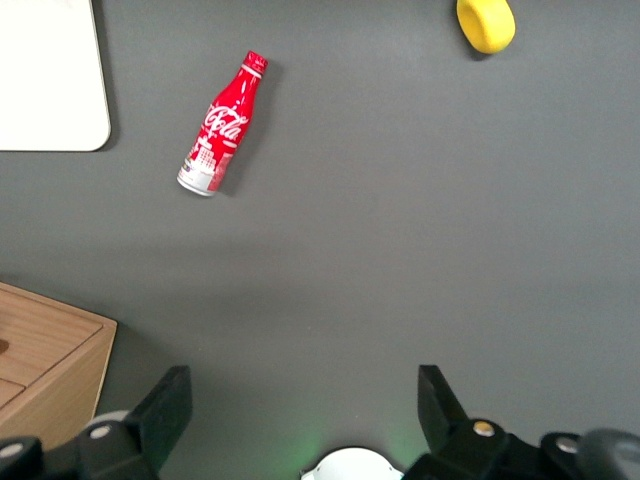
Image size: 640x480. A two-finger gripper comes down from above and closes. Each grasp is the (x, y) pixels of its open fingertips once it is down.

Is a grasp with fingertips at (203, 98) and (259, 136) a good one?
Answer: Yes

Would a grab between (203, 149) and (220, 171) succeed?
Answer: No

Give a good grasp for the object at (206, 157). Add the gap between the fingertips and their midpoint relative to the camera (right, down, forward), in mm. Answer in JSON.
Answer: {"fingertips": [[203, 110], [252, 139]], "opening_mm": 70, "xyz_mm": [-123, -148, 492]}

